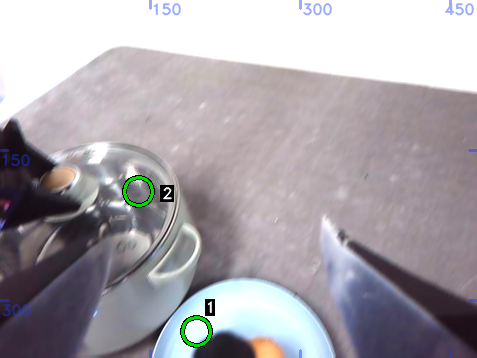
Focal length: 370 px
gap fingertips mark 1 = 0.36 m.
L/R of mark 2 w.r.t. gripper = Left.
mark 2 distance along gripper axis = 0.38 m.
